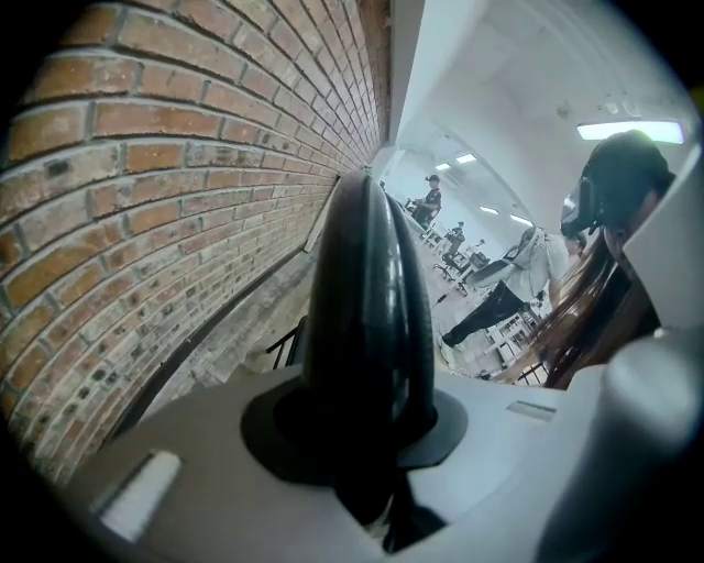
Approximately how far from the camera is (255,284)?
897 mm

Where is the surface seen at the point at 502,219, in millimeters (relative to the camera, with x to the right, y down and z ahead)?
(3369, -1344, 2893)

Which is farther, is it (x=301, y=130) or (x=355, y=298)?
(x=301, y=130)

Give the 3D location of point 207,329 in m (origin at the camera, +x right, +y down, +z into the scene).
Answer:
(-0.632, 0.220, 0.579)

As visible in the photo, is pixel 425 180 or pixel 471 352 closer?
pixel 471 352

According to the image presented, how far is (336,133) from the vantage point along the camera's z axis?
2.188 ft

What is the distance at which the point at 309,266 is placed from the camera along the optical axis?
4.541 ft

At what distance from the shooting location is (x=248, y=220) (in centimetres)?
51.9

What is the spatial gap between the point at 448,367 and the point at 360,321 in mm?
1839

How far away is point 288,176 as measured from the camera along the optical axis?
1.915 feet

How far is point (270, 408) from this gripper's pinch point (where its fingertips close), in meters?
0.069

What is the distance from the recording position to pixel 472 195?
299.8cm

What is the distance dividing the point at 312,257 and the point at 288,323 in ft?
2.497

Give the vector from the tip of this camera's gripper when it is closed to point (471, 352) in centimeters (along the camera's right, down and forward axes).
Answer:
(162.6, 95.7, 179.1)

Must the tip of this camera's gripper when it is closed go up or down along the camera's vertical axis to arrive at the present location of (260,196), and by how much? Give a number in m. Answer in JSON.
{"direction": "up", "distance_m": 0.339}

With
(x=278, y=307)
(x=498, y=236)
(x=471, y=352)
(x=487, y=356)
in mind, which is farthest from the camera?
(x=498, y=236)

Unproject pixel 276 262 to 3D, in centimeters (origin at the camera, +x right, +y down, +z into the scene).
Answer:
(-50.7, -11.3, 106.2)

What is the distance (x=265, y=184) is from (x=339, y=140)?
55.3cm

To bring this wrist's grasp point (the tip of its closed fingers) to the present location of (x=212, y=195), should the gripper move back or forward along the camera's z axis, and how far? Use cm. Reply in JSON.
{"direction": "forward", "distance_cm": 20.3}

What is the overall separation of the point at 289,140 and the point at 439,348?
198.8 centimetres

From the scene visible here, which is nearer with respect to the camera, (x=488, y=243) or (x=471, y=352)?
(x=471, y=352)

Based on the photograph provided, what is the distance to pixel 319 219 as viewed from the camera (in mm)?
1339

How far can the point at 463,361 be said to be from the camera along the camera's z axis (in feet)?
5.381

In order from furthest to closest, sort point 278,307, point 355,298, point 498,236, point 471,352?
point 498,236 → point 471,352 → point 278,307 → point 355,298

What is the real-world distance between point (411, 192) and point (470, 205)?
53.69 inches

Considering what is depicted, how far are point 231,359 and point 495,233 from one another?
15.645 feet

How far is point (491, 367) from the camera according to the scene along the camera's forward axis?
6.235ft
